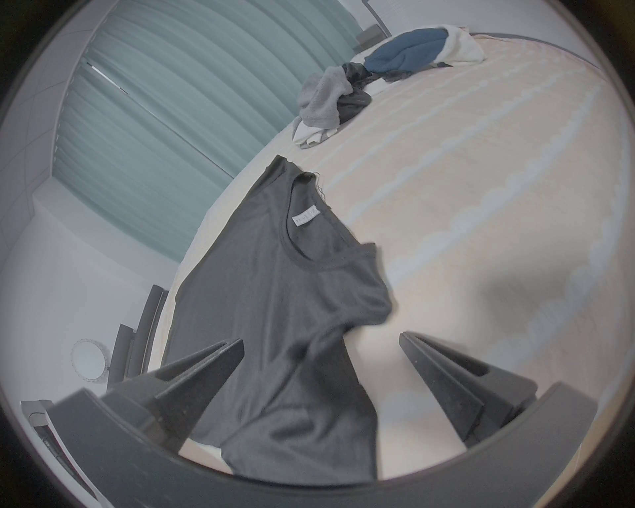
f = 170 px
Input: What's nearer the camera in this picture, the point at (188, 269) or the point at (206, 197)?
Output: The point at (188, 269).
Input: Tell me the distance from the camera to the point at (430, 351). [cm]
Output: Approx. 6.2 cm.
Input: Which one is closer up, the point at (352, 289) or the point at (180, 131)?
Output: The point at (352, 289).
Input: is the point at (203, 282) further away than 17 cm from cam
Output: Yes.
